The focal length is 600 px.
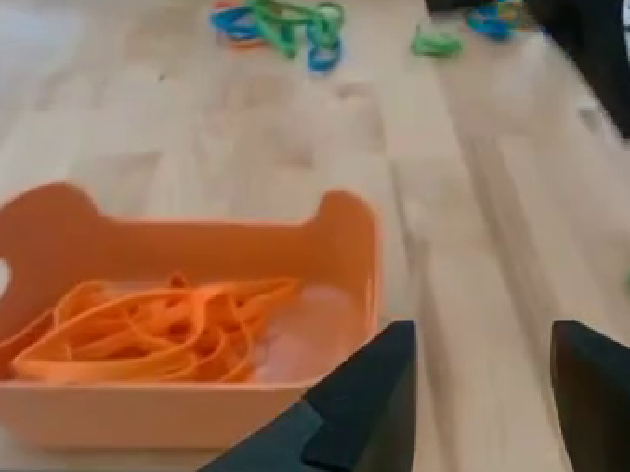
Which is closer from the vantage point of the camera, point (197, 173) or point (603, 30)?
point (603, 30)

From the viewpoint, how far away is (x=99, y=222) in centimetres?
28.6

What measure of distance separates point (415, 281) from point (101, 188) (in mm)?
190

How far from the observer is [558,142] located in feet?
1.245

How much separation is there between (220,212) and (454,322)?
14.5 centimetres

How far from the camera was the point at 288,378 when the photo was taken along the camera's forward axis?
0.259 meters

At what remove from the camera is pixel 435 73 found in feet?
1.482

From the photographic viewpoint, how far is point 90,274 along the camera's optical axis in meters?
0.296

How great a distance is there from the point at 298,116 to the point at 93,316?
212 mm

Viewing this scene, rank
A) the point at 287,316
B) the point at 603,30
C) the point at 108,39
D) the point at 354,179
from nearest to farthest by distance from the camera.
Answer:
the point at 603,30, the point at 287,316, the point at 354,179, the point at 108,39

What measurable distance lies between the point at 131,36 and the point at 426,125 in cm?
25.6

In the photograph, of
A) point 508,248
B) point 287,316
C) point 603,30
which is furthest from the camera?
point 508,248

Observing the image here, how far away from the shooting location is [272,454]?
0.203 ft

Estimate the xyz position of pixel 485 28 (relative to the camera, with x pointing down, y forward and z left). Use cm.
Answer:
(-17.6, 49.6, -14.4)

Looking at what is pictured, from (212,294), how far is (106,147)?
173 millimetres

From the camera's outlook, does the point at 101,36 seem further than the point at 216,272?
Yes

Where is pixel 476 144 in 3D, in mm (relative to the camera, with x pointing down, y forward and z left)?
(-60, 382, -105)

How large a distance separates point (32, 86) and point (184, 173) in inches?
6.16

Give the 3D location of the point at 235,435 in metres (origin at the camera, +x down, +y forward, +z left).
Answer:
(0.072, 0.223, 0.028)

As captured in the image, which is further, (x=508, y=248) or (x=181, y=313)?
(x=508, y=248)

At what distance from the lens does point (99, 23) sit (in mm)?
529

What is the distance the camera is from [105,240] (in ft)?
0.953

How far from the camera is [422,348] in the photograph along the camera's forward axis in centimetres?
26.9
